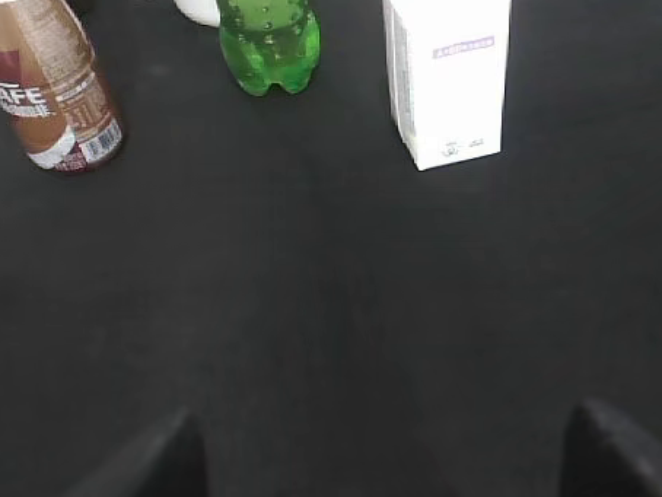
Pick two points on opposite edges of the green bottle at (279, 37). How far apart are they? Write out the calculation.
Actual size ≈ 5.6 cm
Endpoints: (220, 42), (318, 34)
Size in the image = √((318 - 220)² + (42 - 34)²) = 98 px
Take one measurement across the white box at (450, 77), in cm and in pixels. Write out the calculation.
Actual size ≈ 5.8 cm
Endpoints: (390, 77), (505, 77)
Size in the image = 505 - 390 = 115 px
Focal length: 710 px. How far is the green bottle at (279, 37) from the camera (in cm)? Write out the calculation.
Distance from the camera = focal length · actual size / size in the image = 710 · 5.6 / 98 = 40.6 cm
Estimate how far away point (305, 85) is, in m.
0.43
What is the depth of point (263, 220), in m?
0.37
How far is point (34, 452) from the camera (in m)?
0.29
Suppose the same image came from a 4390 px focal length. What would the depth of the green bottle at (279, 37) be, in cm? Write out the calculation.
Distance from the camera = focal length · actual size / size in the image = 4390 · 5.6 / 98 = 250.9 cm
